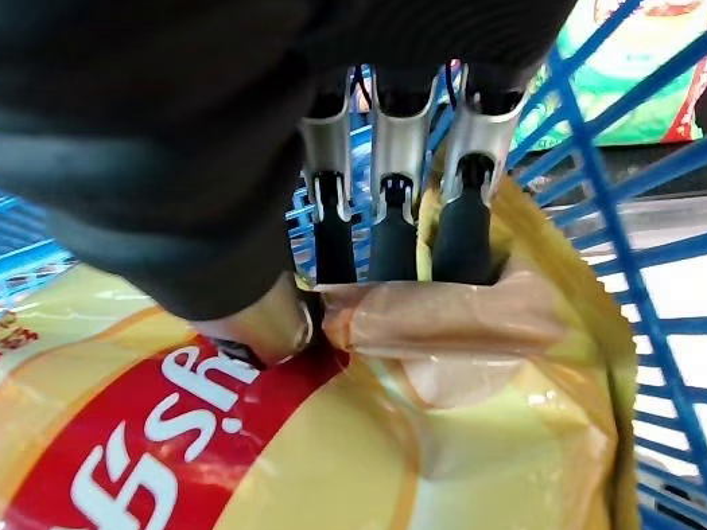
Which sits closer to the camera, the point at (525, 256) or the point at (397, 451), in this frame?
point at (397, 451)
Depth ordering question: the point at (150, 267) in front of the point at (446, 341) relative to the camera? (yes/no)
Yes
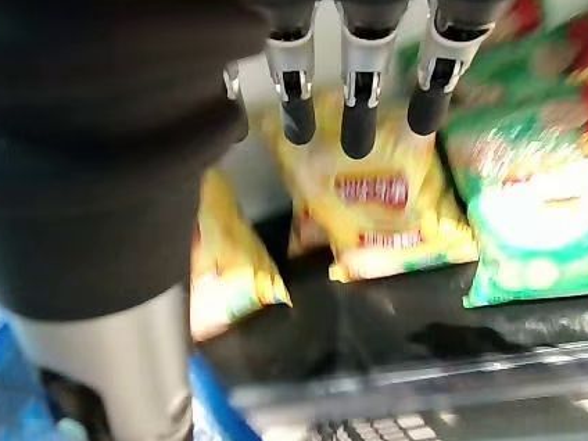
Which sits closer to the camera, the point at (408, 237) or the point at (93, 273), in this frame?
point at (93, 273)
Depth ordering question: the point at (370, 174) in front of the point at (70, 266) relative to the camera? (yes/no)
No
